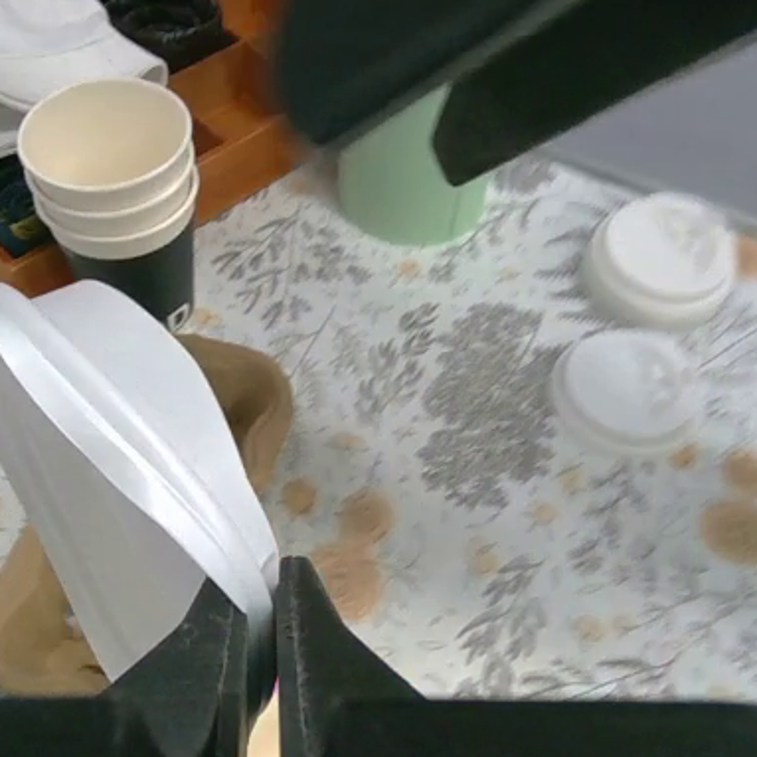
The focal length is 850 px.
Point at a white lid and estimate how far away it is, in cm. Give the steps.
Position in the image: (625, 368)
Opposite edges: (552, 393), (690, 393)
Size in the image = 690 − 552 = 138 px
Physical size ≈ 7.8 cm
Depth = focal length × physical size ÷ size in the image = 850 × 7.8 ÷ 138 = 48.0 cm
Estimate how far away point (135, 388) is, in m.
0.119
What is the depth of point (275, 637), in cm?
10.3
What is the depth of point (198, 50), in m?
0.612
